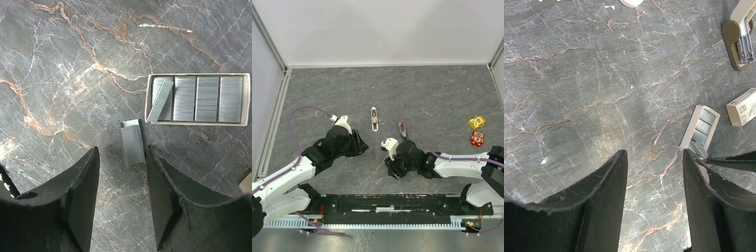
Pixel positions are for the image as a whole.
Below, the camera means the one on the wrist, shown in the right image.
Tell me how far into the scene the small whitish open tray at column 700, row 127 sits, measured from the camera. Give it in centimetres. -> Roughly 25 centimetres.
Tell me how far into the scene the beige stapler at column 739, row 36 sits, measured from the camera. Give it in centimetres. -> Roughly 25 centimetres.
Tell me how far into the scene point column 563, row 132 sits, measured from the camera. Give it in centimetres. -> Roughly 21 centimetres.
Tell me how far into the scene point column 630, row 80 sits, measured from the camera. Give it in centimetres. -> Roughly 23 centimetres.
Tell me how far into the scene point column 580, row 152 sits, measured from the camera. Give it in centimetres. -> Roughly 22 centimetres.
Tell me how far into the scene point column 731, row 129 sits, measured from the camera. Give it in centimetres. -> Roughly 29 centimetres.
